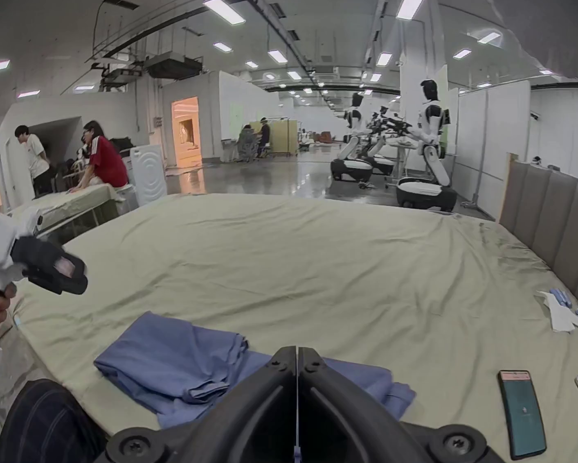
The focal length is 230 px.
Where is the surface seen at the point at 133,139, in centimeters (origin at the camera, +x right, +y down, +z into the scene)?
(-526.7, -324.8, 648.3)

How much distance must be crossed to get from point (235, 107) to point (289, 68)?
237.4 centimetres

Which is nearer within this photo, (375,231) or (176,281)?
(176,281)

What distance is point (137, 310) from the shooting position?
1.313 ft

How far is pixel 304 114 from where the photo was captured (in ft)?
24.70

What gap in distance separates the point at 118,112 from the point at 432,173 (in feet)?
28.03

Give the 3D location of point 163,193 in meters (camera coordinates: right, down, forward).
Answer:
(-1.735, -0.554, 2.922)

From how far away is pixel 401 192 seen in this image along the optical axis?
8.052 feet

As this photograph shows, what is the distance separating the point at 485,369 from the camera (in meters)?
0.25

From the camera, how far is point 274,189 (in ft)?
12.08

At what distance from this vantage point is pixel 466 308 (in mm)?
390

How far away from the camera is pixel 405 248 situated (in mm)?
655

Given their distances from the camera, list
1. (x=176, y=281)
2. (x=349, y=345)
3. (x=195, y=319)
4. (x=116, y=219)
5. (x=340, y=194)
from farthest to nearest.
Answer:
1. (x=340, y=194)
2. (x=116, y=219)
3. (x=176, y=281)
4. (x=195, y=319)
5. (x=349, y=345)

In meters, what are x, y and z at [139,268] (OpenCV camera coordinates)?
(-0.414, 0.094, 0.554)

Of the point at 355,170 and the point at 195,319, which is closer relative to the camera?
the point at 195,319

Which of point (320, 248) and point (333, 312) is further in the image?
point (320, 248)

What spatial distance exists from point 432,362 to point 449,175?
14.914ft

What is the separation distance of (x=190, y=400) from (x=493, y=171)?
3.60 m

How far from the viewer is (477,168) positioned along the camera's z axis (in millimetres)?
2657

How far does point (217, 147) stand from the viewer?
7233 mm

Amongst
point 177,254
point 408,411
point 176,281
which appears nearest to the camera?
point 408,411

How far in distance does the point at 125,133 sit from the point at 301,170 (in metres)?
6.06

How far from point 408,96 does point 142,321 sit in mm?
6616
